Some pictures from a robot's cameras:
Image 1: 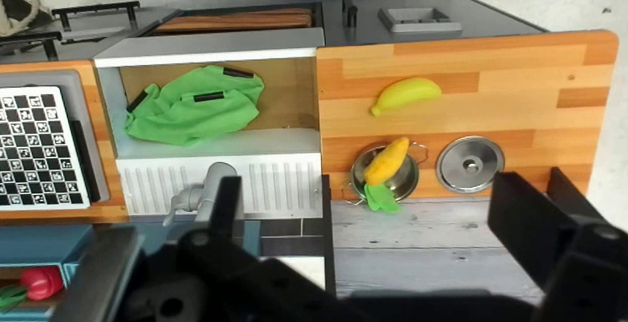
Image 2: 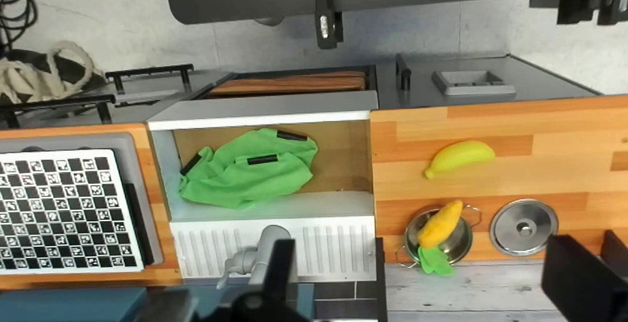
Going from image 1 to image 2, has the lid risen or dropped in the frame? dropped
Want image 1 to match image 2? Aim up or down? up
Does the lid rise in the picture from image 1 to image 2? no
